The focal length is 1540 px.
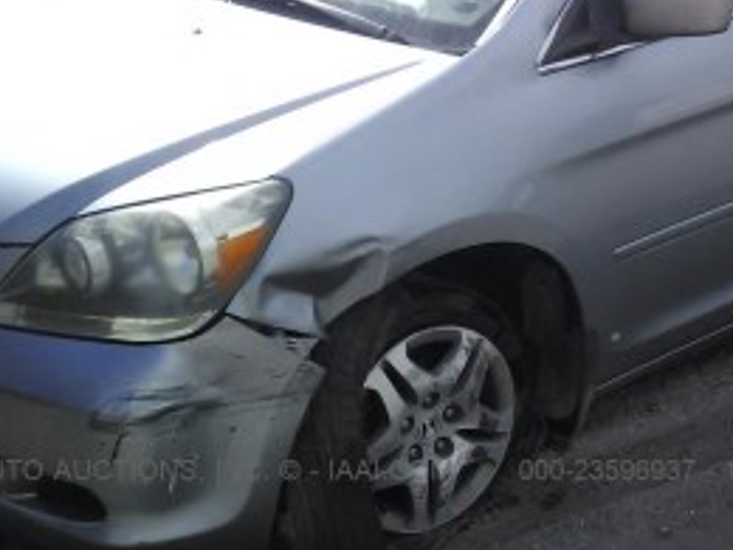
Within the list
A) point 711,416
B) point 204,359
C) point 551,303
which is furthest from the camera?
point 711,416

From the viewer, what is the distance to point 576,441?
4279 millimetres

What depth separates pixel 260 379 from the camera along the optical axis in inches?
125

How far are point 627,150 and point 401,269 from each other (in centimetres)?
77

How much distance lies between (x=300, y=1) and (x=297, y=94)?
1.71 feet

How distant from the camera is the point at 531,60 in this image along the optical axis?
354 cm

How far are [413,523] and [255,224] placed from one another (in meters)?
0.88

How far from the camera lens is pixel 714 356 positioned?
4.83m

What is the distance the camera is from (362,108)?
130 inches

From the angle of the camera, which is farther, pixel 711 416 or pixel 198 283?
pixel 711 416

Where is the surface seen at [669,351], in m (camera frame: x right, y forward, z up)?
(0.81, 4.11, -0.20)

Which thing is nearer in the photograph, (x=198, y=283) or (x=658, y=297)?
(x=198, y=283)

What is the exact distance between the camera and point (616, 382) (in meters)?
3.99

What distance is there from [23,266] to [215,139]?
459 millimetres

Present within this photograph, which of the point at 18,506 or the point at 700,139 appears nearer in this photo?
the point at 18,506

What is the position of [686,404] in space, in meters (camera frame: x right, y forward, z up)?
(0.94, 4.52, -0.38)

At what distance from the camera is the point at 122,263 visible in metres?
3.12

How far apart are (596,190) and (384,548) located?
967 millimetres

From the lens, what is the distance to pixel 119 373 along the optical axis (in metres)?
3.10

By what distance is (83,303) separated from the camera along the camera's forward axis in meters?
3.14

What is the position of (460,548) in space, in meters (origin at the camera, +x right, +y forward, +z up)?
(0.23, 3.76, -0.65)

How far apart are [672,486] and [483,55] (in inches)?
52.1

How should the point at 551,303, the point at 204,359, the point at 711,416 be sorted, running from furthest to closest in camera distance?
the point at 711,416 > the point at 551,303 > the point at 204,359
